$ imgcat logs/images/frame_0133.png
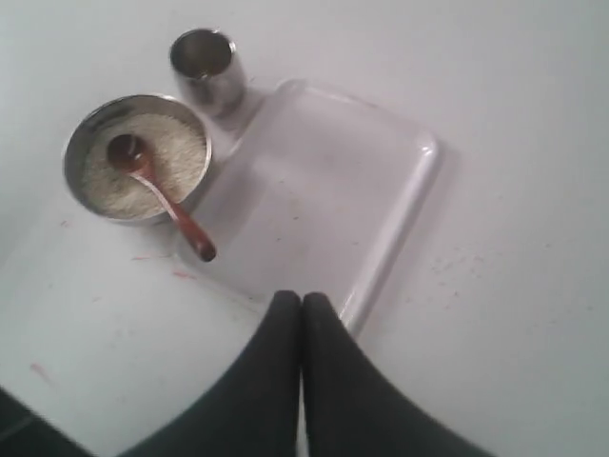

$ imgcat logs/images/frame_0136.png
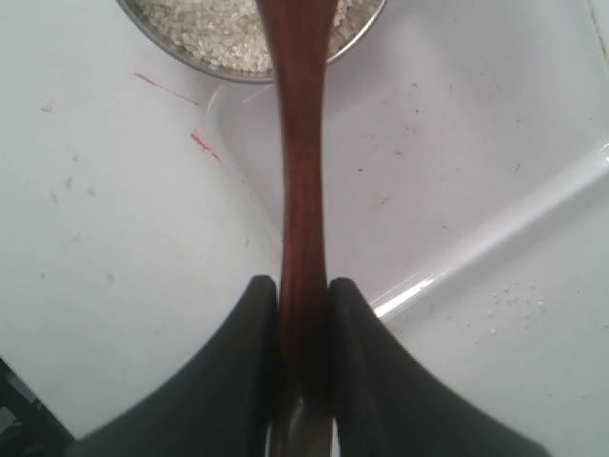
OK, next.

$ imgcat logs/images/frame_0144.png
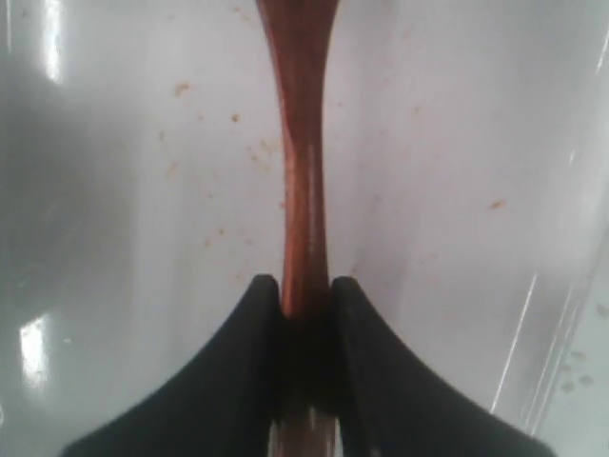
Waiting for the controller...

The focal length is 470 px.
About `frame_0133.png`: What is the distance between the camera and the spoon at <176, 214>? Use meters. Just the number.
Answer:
0.427
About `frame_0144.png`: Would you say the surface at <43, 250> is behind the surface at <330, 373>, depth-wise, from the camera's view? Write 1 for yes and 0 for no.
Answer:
1
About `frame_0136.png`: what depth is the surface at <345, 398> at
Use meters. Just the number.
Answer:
0.084
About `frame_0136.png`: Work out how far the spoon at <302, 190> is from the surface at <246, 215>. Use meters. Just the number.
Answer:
0.207
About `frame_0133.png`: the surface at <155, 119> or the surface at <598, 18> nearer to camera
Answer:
surface at <155, 119>
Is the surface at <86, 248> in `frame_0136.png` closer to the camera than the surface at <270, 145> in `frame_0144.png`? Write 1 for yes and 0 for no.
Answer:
0
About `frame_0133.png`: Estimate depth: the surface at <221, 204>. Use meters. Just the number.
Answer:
0.499
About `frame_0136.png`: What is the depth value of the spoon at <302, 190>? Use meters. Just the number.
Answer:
0.101
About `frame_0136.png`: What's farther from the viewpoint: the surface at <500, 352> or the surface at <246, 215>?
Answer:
surface at <500, 352>
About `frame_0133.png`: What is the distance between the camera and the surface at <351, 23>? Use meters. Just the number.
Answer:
0.597
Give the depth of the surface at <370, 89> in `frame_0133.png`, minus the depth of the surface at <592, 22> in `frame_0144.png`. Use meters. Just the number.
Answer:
0.405
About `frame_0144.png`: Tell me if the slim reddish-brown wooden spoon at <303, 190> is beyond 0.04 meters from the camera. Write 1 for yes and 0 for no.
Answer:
1
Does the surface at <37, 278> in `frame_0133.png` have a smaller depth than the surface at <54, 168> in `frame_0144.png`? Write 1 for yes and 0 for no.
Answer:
0
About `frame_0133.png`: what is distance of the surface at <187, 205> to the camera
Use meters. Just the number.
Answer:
0.470
